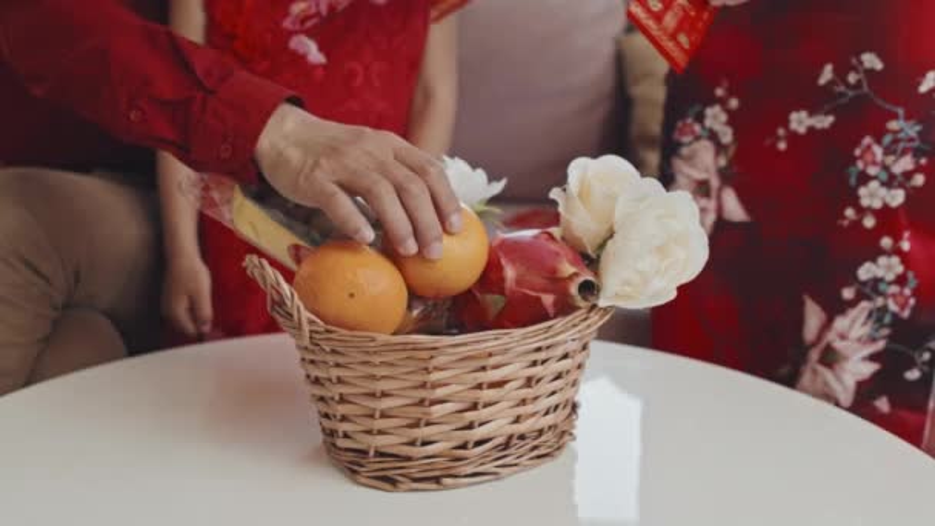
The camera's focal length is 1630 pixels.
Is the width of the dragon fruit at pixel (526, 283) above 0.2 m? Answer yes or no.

No.

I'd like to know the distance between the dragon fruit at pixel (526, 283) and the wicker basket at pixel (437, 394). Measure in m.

Approximately 0.11 m.

